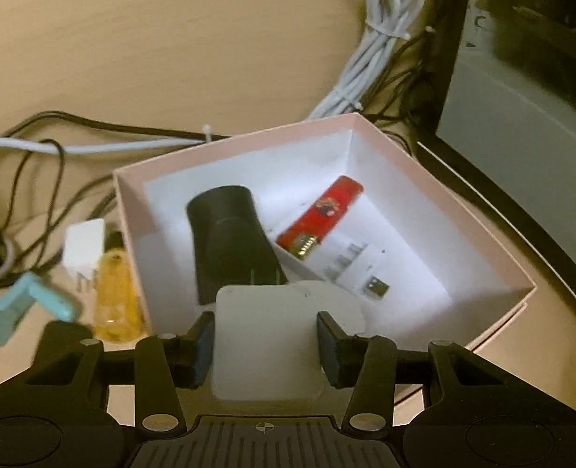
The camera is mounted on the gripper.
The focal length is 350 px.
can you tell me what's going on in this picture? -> a black gripper is holding a pale rounded block by an open box with a few small items in it, with cables and other bits on the table around it.
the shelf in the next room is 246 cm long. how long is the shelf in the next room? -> it's 246 cm long.
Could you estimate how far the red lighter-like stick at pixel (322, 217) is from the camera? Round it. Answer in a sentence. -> Seen from the camera, the red lighter-like stick at pixel (322, 217) lies at a depth of 0.25 meters.
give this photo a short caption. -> a robot gripper holds a pale block at an open box on a cluttered table.
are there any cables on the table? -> yes, behind the box
